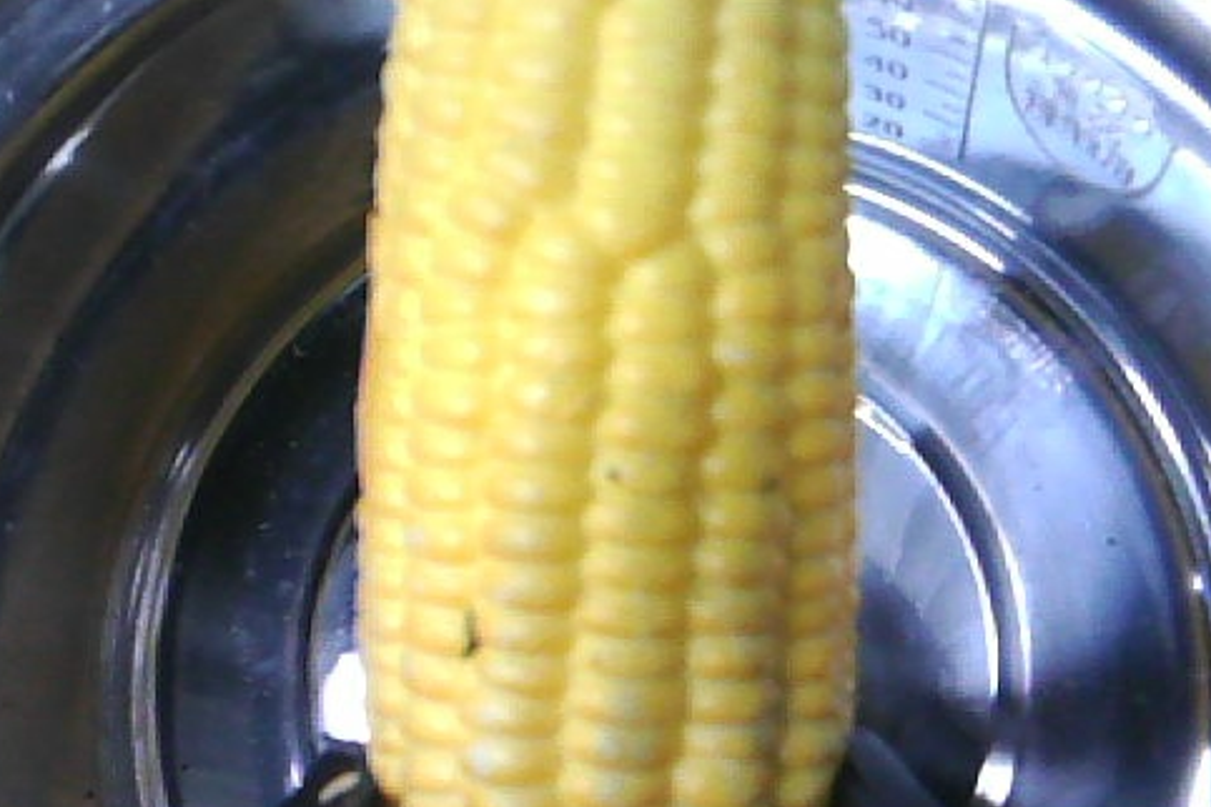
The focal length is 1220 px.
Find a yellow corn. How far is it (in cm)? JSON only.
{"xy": [597, 494], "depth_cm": 8.6}
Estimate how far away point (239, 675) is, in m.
0.22
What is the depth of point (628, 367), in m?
0.09
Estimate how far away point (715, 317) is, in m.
0.09
